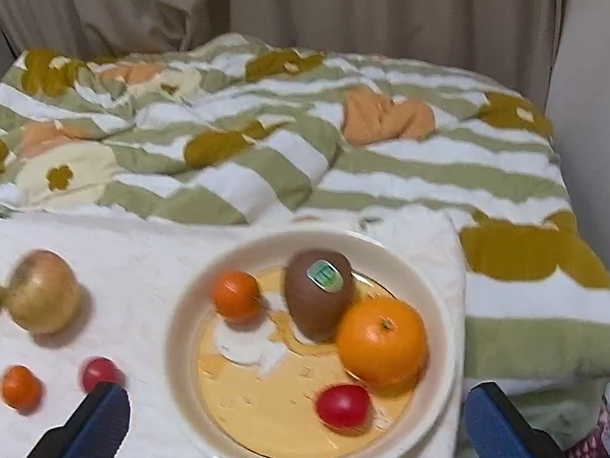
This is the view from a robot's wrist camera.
Prompt: Please check if the kiwi's width goes beyond 3 centimetres. True or false?
Response: true

Prompt: I need the actual distance from the tiny orange at 19,386 to the red tomato at 342,406, not the on-screen one. Answer in cm. Digits only.
Response: 24.5

Prompt: Which of the red tomato at 342,406 and the kiwi is at the front, depth-wise?
Response: red tomato

